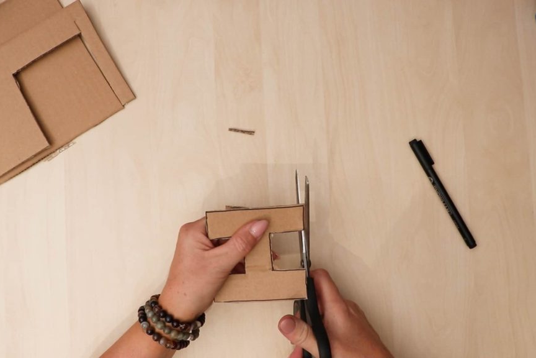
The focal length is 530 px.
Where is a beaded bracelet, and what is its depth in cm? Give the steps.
Location: (164, 324)
Edge pixels: (138, 312), (196, 338)
Size in the image = √((196 − 138)² + (338 − 312)²) = 64 px
True size ≈ 7.2 cm
Distance from the camera = focal length × true size / size in the image = 530 × 7.2 / 64 = 59.6 cm
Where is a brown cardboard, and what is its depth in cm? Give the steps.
Location: (259, 255)
Edge pixels: (249, 209), (270, 299)
Size in the image = √((270 − 249)² + (299 − 209)²) = 92 px
True size ≈ 9.7 cm
Distance from the camera = focal length × true size / size in the image = 530 × 9.7 / 92 = 55.9 cm
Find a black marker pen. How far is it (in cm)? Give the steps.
Location: (441, 190)
Edge pixels: (413, 139), (473, 247)
Size in the image = √((473 − 413)² + (247 − 139)²) = 124 px
True size ≈ 14.9 cm
Distance from the camera = focal length × true size / size in the image = 530 × 14.9 / 124 = 63.7 cm
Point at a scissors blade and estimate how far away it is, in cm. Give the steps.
Location: (306, 225)
Edge pixels: (297, 170), (306, 277)
Size in the image = √((306 − 297)² + (277 − 170)²) = 107 px
True size ≈ 11.5 cm
Distance from the camera = focal length × true size / size in the image = 530 × 11.5 / 107 = 57.0 cm
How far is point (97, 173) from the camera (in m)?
0.649
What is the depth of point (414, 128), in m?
0.657
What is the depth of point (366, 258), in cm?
64.2
